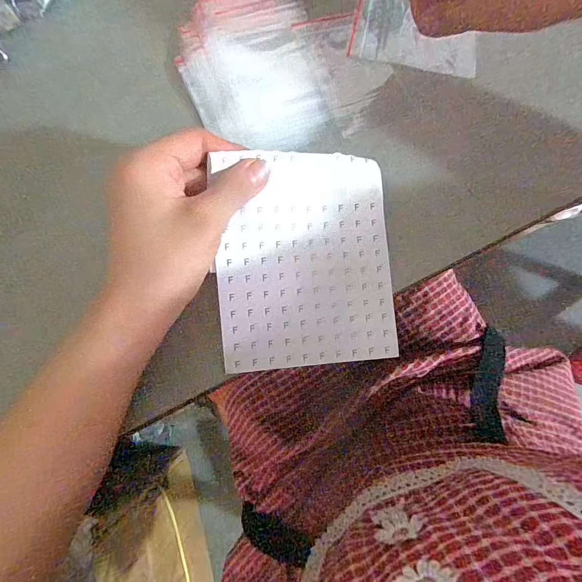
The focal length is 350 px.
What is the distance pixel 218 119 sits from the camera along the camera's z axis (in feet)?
0.911

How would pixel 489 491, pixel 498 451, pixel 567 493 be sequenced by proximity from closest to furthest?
pixel 567 493 < pixel 489 491 < pixel 498 451

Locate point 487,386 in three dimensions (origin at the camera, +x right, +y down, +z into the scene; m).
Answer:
(0.205, 0.100, 0.367)

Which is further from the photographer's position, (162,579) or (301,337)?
(162,579)

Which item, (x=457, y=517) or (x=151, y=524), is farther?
(x=151, y=524)

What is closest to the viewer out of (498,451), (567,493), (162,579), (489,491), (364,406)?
(567,493)

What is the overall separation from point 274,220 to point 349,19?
0.201 meters

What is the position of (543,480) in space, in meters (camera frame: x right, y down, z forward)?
(0.151, 0.113, 0.210)

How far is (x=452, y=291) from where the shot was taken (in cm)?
41.0

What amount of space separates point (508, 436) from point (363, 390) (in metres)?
0.139

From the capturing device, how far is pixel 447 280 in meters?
0.409

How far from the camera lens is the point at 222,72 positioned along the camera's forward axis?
0.919ft

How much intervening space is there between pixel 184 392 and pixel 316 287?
0.403 ft

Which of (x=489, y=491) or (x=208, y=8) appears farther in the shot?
(x=208, y=8)

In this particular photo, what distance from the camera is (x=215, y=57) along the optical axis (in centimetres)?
28.2

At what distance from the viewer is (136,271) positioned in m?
0.182

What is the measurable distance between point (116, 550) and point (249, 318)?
59.0cm

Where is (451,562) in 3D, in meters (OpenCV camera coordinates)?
(0.082, 0.138, 0.179)

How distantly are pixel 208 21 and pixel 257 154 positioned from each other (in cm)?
15.1

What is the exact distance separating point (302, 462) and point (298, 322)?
20.6 centimetres

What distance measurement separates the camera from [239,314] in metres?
0.243

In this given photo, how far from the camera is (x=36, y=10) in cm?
29.1

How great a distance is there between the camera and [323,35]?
29.6cm
